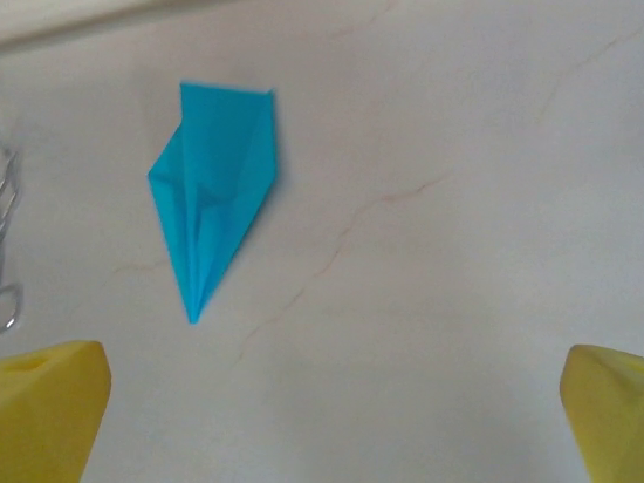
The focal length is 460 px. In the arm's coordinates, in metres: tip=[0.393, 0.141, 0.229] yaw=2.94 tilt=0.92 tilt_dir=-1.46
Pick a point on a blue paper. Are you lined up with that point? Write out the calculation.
Blue paper: at (212, 177)
Where the gripper would land if it went straight down: (462, 384)
Offset right in the picture ≈ -0.181 m
Offset up in the picture ≈ 0.156 m
Picture right, in the arm's axes = (cos(yaw), sin(yaw)) = (cos(2.94), sin(2.94)) = (-0.980, 0.200)
Picture up, in the arm's axes = (-sin(yaw), cos(yaw)) = (-0.200, -0.980)
Move = offset right * picture right + offset up * picture up = -0.181 * (-0.980, 0.200) + 0.156 * (-0.200, -0.980) = (0.146, -0.189) m
Goal = tip + move = (0.393, 0.141) + (0.146, -0.189) = (0.539, -0.048) m
Length of the move = sqrt(0.146^2 + (-0.189)^2) = 0.239 m
Lined up (within 0.02 m)? 0.239 >= 0.02, so no
